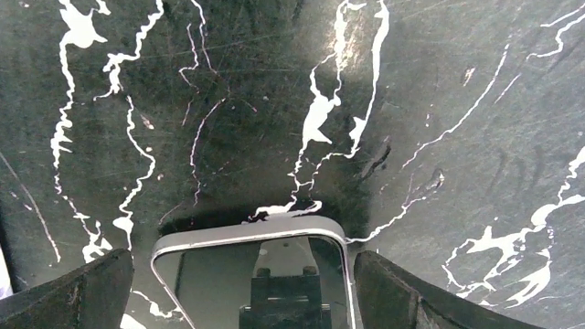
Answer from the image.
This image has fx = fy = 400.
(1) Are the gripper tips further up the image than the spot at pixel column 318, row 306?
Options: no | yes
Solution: yes
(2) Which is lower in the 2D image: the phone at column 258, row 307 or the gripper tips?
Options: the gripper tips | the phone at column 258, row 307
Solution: the phone at column 258, row 307
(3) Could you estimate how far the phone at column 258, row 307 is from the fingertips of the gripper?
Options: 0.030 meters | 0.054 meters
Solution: 0.030 meters
